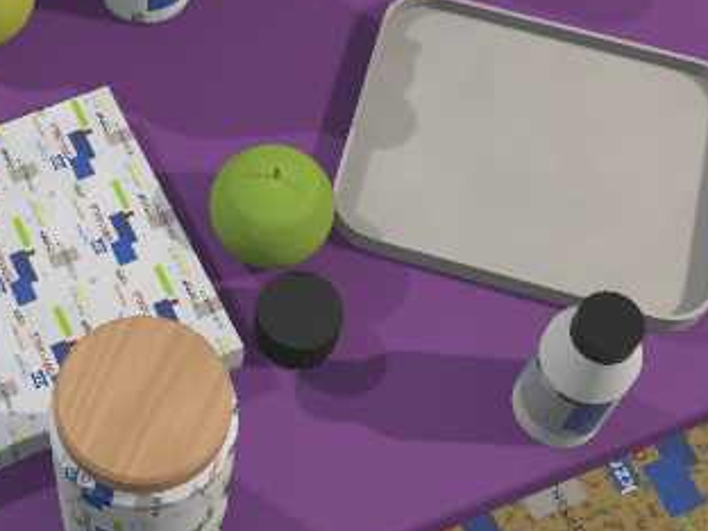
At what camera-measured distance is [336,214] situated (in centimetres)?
76.6

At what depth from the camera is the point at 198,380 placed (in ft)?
1.872

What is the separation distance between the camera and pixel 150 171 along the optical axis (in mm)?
752

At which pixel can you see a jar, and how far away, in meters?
(144, 448), 0.555 meters

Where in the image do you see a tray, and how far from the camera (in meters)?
(541, 157), 0.807 meters

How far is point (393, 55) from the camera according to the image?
0.827m

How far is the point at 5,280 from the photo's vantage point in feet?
2.340

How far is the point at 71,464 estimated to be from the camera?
56.6 cm

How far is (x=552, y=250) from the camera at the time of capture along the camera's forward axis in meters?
0.781

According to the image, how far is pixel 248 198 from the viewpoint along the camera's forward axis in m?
0.713
